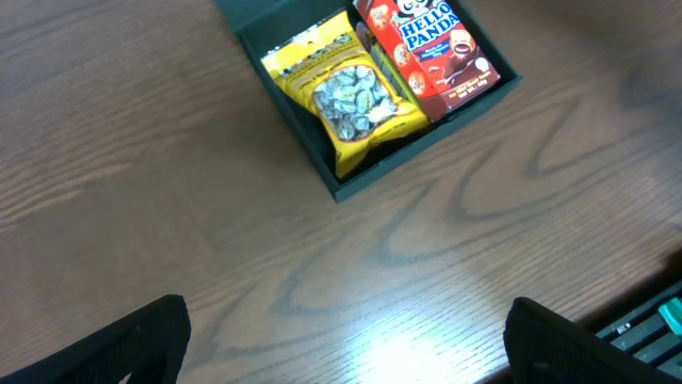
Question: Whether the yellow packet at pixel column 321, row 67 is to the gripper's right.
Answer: no

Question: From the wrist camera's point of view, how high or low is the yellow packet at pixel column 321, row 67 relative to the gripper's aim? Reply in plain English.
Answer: The vertical component of the yellow packet at pixel column 321, row 67's offset from the gripper axis, in the wrist image, is 0.031 meters up.

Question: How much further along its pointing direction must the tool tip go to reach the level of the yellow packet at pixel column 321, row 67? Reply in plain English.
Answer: The gripper's remaining advance to be level with the yellow packet at pixel column 321, row 67 is 0.307 meters.

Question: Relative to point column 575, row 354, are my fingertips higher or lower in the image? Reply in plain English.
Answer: In the image, the fingertips appear higher than point column 575, row 354.

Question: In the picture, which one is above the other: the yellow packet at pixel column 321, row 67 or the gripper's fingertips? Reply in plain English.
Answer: The yellow packet at pixel column 321, row 67 appears above the gripper's fingertips in the picture.

